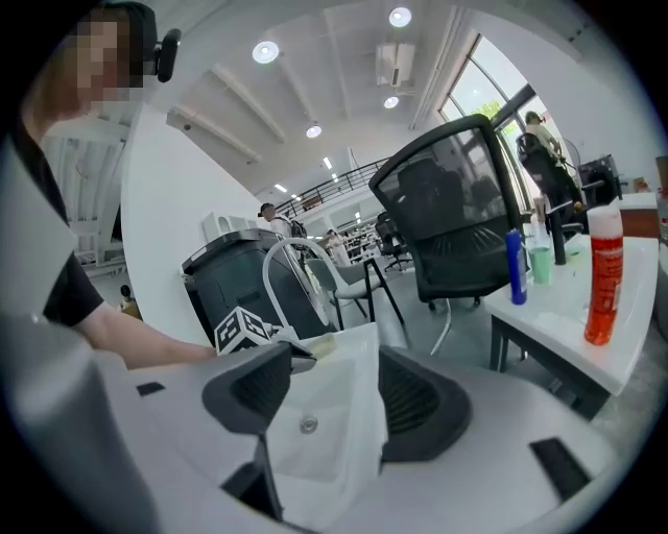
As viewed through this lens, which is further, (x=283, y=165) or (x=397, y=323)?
(x=283, y=165)

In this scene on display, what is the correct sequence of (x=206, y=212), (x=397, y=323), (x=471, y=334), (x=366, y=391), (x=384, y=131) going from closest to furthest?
(x=366, y=391), (x=471, y=334), (x=397, y=323), (x=206, y=212), (x=384, y=131)

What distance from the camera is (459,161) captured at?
0.340 meters

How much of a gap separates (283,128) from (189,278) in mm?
6275

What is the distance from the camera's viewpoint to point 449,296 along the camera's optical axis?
1.835 ft

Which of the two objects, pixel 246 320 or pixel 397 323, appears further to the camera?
pixel 397 323

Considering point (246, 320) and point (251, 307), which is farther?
point (251, 307)

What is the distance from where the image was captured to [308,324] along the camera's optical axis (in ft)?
2.975

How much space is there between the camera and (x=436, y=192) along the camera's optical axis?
1.486 feet

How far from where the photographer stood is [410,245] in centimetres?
67.1

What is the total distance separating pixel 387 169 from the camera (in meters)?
0.489

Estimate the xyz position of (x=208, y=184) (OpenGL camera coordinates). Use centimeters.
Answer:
(-204.4, 134.5, -193.6)

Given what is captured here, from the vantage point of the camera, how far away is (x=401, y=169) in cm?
46.5

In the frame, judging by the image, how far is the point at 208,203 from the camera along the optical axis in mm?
1866

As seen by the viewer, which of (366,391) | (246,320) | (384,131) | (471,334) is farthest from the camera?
(384,131)

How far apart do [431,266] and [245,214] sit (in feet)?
10.178

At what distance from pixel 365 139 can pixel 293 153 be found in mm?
2819

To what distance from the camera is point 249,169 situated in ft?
16.488

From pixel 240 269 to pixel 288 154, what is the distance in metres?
6.178

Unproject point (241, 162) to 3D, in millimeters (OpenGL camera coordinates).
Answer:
(-3561, 4009, -4774)

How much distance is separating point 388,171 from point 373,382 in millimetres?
624

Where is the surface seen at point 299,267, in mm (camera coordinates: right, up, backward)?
(-253, 1, -1071)

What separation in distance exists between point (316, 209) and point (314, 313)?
4973mm
